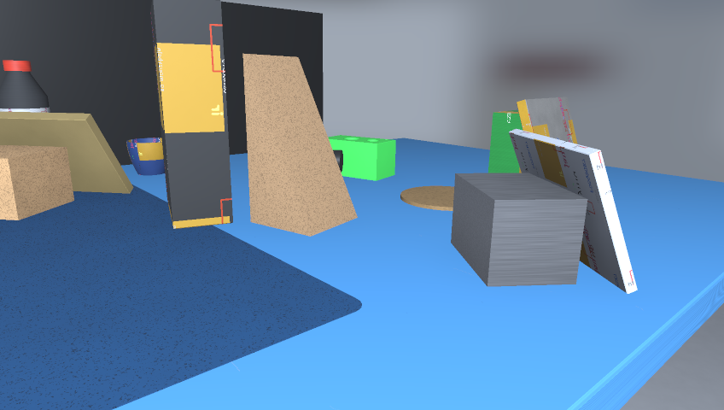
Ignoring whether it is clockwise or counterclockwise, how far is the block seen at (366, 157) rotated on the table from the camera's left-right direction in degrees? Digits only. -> 33
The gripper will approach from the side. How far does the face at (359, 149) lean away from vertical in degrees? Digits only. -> 0
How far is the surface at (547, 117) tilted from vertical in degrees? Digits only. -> 19
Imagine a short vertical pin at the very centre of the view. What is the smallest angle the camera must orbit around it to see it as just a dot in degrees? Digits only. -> 75
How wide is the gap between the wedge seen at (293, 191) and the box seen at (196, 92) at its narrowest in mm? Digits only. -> 16
